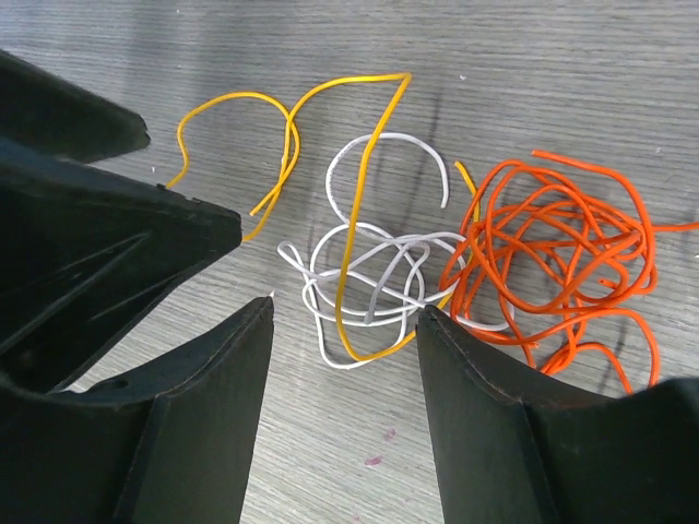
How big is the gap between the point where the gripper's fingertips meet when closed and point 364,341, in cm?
3.9

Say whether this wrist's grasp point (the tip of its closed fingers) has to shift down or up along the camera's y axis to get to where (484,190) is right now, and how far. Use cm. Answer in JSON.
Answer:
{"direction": "up", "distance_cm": 4.4}

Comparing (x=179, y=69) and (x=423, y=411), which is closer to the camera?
(x=423, y=411)

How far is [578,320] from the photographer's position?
12.9 cm

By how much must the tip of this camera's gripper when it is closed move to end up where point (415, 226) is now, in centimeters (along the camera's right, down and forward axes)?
(2.8, -3.2, 2.1)

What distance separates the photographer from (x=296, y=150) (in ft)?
0.613

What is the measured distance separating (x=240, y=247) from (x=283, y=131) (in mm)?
58

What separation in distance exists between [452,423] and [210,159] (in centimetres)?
16.6

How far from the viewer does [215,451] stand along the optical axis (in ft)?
0.298

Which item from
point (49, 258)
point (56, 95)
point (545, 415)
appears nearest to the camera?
point (545, 415)

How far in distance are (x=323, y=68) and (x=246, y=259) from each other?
92mm

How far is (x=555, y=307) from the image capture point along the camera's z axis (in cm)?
13.1

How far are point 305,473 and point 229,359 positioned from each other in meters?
0.130

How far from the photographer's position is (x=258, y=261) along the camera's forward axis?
20.2 centimetres

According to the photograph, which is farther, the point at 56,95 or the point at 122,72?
the point at 122,72

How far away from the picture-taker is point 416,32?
0.163m

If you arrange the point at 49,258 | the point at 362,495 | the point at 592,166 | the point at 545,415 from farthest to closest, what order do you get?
the point at 362,495
the point at 592,166
the point at 49,258
the point at 545,415

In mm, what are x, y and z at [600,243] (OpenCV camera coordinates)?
(81, -6, 139)

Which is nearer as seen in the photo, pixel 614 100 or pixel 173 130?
pixel 614 100

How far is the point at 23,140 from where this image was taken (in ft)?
0.501

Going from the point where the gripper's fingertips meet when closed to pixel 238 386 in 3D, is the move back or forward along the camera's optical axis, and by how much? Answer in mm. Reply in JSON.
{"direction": "back", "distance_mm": 42}

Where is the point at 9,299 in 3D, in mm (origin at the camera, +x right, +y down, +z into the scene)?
(-79, 9, 98)

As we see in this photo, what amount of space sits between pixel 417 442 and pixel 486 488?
108mm

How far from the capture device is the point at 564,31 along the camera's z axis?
0.143 metres

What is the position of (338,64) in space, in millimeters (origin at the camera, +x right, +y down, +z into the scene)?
(-5, -82, 177)

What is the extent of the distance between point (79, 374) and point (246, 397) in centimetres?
4.7

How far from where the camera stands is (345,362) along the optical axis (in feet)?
0.618
